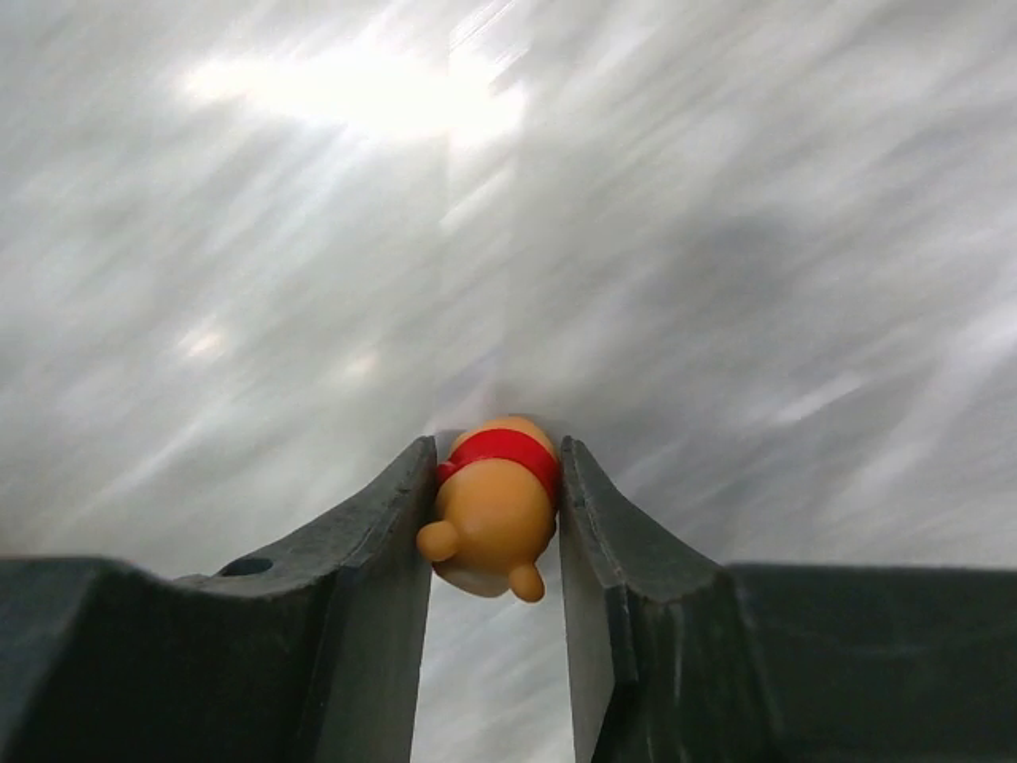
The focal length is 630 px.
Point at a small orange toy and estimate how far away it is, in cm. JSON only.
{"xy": [488, 536], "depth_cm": 10.8}
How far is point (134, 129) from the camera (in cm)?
13.8
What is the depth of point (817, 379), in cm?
14.9
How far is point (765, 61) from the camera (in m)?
0.131
